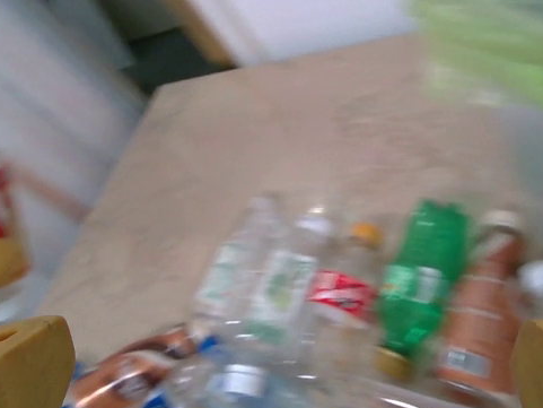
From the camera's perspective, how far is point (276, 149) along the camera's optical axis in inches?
25.02

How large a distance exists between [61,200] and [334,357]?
619mm

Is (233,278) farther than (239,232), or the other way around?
(239,232)

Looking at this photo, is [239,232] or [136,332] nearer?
[239,232]

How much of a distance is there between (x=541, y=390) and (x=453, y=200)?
39.1 centimetres

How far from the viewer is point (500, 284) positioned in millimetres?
341

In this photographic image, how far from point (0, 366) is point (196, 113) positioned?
2.471 ft

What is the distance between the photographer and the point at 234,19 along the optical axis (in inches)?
29.36

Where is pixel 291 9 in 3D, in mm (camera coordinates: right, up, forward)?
(32, 308, 687)

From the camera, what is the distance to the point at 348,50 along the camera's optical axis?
0.670 m

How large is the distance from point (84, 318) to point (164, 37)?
295.4 centimetres

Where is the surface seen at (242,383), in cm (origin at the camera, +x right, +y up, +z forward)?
(-2.4, -14.8, 37.7)

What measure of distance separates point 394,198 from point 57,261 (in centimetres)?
63.8

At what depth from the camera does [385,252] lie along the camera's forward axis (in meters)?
0.461

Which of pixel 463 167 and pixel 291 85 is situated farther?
pixel 291 85

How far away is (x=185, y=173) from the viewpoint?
71.9cm

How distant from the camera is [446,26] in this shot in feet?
0.533

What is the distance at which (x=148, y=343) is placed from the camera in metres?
0.504

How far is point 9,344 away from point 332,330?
1.298ft

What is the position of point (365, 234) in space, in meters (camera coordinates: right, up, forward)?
(0.092, -0.030, 0.437)

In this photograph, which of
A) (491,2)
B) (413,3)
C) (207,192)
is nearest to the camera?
(491,2)

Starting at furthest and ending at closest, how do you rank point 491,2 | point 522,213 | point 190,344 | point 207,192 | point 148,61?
point 148,61
point 207,192
point 190,344
point 522,213
point 491,2

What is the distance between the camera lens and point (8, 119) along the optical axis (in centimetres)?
75.4
